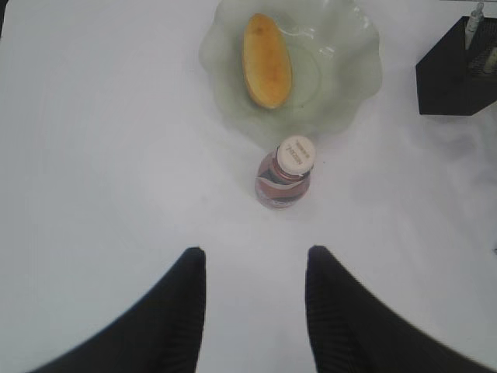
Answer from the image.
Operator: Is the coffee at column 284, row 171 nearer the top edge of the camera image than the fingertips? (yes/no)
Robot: Yes.
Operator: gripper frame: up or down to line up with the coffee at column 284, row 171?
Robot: Go down.
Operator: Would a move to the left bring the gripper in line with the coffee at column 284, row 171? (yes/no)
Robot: no
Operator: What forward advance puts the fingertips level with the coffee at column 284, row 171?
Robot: Looks like 206 millimeters.
